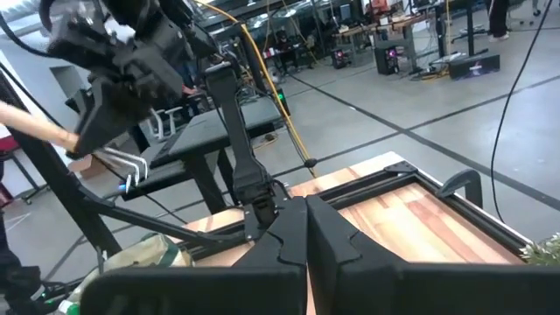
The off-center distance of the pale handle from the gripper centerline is 22.2 cm to the left.
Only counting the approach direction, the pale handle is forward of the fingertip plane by 17.2 cm.
